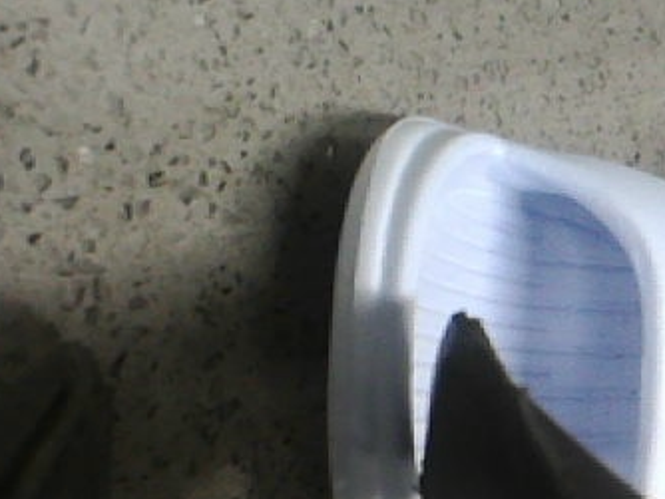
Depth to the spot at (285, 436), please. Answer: Close to 15.9 centimetres.
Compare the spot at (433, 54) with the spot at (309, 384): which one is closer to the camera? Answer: It looks like the spot at (309, 384) is nearer.
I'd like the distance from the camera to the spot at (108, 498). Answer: It's roughly 13.0 centimetres from the lens.
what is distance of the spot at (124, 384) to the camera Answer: The spot at (124, 384) sits about 13.9 centimetres away.
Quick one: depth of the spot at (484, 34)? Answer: 20.3 centimetres, roughly.
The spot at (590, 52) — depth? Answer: It's 22.9 centimetres away.
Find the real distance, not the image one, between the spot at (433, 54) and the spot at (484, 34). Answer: They're about 1.8 centimetres apart.
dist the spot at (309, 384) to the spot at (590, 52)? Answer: I'd say 11.5 centimetres.
